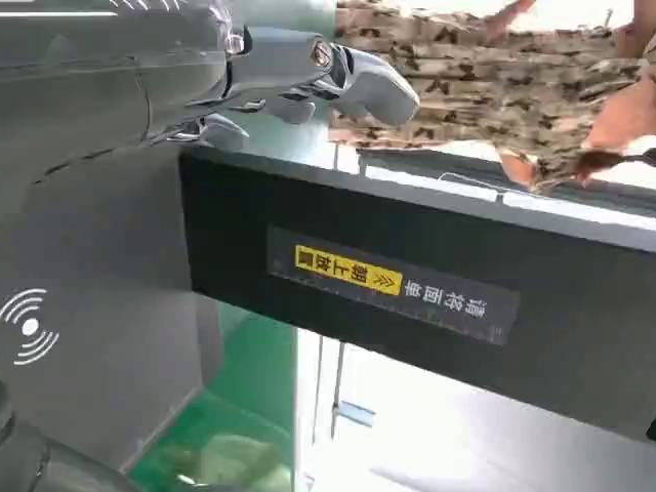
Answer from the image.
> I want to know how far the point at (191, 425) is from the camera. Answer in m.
0.460m.
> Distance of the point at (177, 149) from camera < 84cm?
Yep.
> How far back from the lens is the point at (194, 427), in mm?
463mm.
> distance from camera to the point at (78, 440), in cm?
31.1cm.
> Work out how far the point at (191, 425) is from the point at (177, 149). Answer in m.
0.291m.
